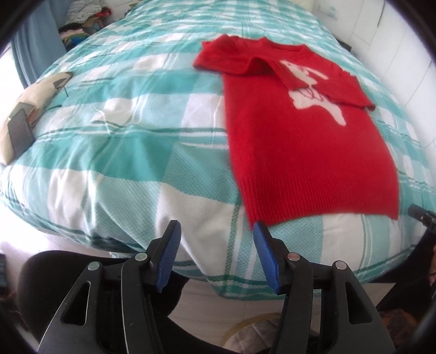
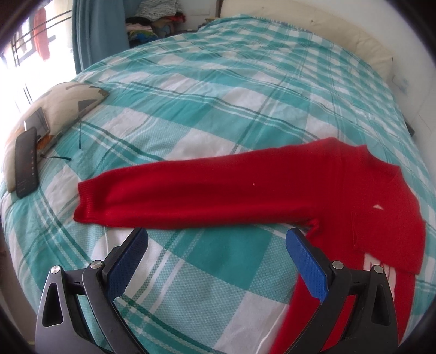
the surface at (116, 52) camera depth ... 1045mm.
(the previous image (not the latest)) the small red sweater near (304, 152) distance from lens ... 192mm.
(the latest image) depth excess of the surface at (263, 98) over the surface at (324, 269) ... 265mm.
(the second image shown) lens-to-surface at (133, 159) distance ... 234mm.
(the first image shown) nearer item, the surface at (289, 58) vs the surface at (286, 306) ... The surface at (286, 306).
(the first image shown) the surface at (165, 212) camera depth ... 147mm.
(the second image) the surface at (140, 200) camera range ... 194mm.
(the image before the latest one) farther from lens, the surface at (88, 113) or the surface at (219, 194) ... The surface at (88, 113).
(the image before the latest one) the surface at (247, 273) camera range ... 144mm.
